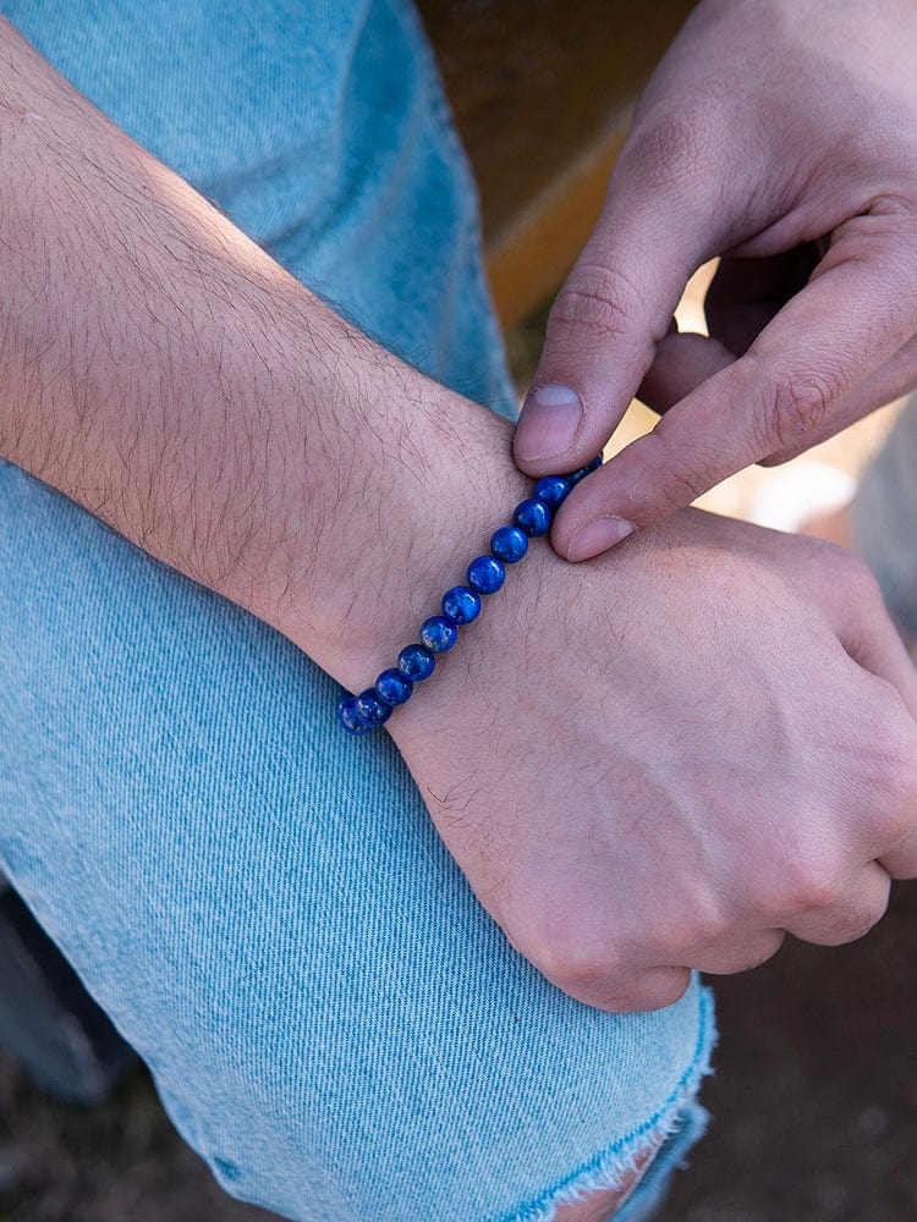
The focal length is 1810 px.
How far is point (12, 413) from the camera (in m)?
0.31
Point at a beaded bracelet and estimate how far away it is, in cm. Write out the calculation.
Position in the image: (460, 606)
Edges: (350, 733), (597, 455)
Span in pixels = √((597 − 350)² + (733 − 455)²) = 372 px
Actual span ≈ 6.6 cm
Distance from the camera = focal length × actual span ÷ span in pixels = 1810 × 6.6 ÷ 372 = 32.1 cm
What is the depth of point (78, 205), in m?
0.31
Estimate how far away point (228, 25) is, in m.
0.36
